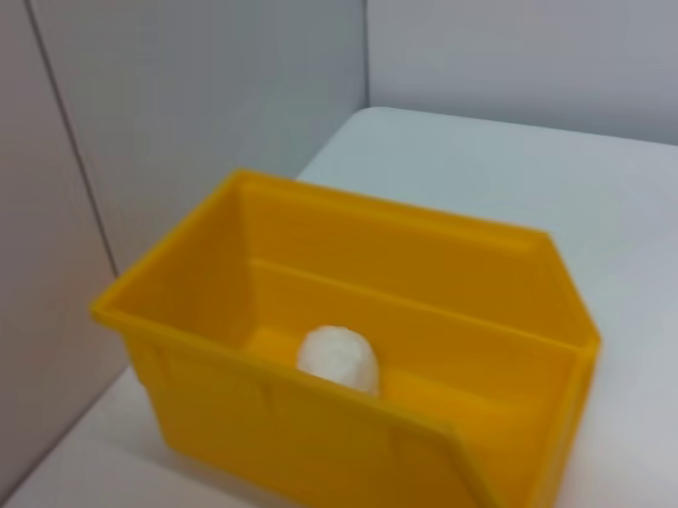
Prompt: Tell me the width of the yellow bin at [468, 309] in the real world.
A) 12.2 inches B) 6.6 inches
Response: B

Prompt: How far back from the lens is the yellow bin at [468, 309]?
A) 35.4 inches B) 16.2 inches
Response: B

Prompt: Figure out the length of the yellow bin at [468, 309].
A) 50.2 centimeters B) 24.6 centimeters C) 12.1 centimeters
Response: B

